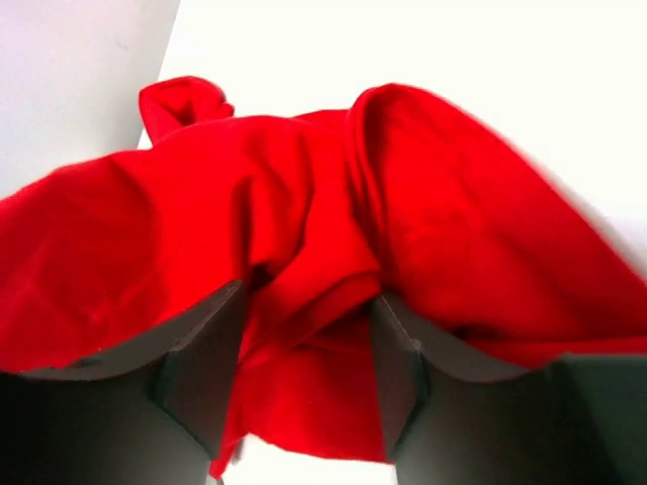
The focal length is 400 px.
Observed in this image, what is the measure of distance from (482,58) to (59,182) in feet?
0.580

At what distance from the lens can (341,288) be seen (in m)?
0.133

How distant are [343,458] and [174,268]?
10.4 cm

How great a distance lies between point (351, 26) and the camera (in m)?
0.163

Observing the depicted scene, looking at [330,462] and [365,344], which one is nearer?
[365,344]

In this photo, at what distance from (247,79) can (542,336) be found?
200mm

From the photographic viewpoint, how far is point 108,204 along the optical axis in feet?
0.578

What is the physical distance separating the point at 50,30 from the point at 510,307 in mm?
382

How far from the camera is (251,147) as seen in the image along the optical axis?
0.152 metres

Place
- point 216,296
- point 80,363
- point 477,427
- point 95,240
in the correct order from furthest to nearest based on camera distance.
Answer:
1. point 95,240
2. point 216,296
3. point 80,363
4. point 477,427

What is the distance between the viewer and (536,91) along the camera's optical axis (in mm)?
111

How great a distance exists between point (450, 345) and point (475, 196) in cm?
5.4

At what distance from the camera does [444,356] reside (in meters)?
0.079

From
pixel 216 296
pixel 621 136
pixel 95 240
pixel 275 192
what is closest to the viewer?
pixel 621 136

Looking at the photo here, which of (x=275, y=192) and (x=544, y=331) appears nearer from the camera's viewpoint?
(x=544, y=331)

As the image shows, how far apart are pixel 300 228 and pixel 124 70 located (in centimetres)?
30.7

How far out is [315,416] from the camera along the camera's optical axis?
0.530ft

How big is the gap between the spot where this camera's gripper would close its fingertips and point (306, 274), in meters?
0.016

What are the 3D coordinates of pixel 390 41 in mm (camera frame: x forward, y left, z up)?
(148, -25, 78)

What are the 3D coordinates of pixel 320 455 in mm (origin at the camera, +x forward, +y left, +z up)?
(163, 1, -85)

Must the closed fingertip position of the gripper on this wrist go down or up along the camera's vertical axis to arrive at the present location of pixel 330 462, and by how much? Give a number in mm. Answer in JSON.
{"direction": "down", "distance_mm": 87}

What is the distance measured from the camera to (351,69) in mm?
165

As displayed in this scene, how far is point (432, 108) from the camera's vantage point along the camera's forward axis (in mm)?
129

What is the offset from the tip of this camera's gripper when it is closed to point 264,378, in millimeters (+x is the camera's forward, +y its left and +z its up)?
(36, 22, -44)

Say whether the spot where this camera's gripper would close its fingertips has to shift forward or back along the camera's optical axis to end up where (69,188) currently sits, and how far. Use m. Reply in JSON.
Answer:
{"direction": "forward", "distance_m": 0.024}

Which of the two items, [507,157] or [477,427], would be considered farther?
[507,157]

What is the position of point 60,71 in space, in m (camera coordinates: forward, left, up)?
(0.331, 0.223, 0.150)
